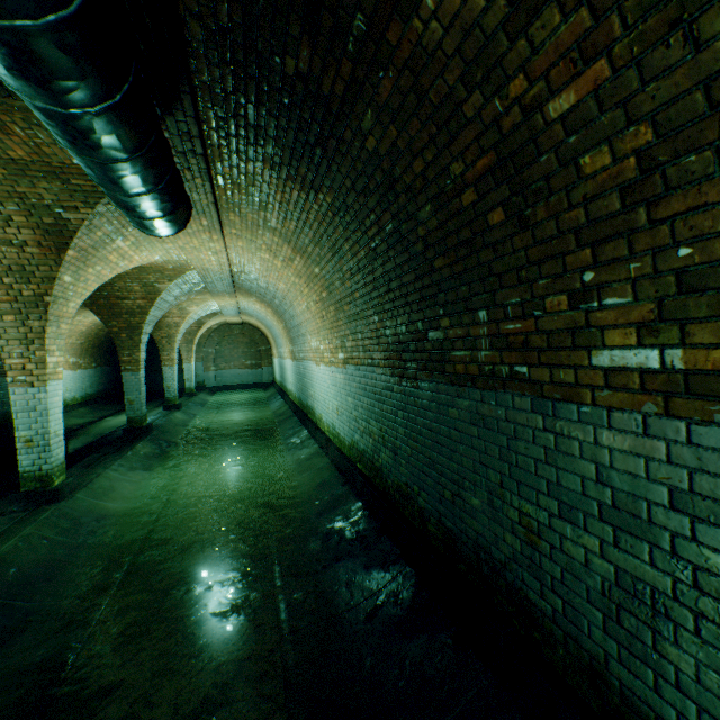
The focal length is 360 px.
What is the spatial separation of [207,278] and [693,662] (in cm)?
1053

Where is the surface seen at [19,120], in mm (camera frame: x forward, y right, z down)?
(3295, -3115, -2188)

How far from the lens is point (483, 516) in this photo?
2.64 meters

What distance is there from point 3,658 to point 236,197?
17.4ft

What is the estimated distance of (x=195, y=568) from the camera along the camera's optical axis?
4461mm

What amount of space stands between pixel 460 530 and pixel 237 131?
4.15 meters

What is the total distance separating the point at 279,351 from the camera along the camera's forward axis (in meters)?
18.6

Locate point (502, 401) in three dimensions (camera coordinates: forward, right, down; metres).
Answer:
(2.33, 0.92, 0.27)

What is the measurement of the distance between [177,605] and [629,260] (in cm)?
487

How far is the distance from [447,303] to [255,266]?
6.59 metres

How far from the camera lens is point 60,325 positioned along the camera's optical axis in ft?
19.0

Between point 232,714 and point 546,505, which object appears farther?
point 232,714

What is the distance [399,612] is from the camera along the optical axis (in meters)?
3.10

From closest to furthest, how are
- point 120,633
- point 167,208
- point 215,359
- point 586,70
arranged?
point 586,70, point 167,208, point 120,633, point 215,359

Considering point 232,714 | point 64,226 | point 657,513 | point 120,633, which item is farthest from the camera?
point 64,226

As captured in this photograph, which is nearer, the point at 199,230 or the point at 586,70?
the point at 586,70

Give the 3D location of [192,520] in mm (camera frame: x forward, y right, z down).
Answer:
(5793, -2688, 2580)

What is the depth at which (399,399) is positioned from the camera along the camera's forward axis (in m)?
3.96

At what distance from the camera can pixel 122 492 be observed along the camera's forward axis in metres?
6.54

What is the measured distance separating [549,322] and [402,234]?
1623mm

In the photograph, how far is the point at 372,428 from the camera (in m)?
4.95

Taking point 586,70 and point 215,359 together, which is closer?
point 586,70

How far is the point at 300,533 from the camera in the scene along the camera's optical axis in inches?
192
